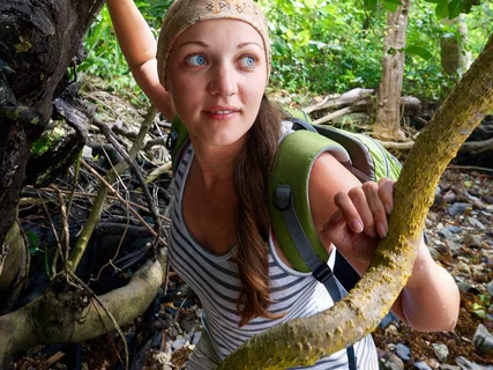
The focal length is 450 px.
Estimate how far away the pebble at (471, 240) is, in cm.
450.0
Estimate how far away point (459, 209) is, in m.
5.180
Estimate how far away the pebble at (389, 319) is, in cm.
314.3
